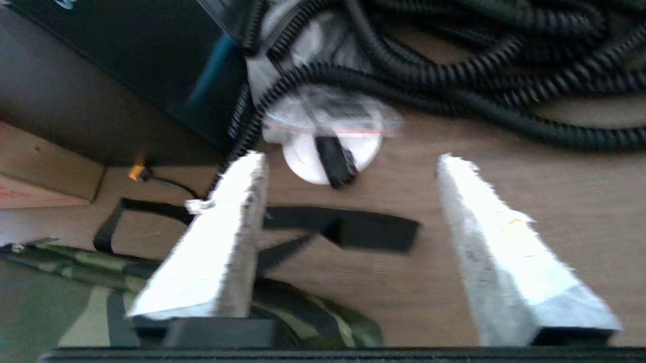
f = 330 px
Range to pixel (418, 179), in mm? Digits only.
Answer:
327
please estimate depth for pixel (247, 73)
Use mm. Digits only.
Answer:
378
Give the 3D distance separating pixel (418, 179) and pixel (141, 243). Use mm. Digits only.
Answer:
370
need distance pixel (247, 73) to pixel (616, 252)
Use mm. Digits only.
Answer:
389
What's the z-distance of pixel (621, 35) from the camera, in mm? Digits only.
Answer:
275
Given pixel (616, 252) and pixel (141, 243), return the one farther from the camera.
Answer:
pixel (141, 243)
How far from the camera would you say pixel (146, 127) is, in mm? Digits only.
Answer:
349
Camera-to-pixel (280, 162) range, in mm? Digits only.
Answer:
399
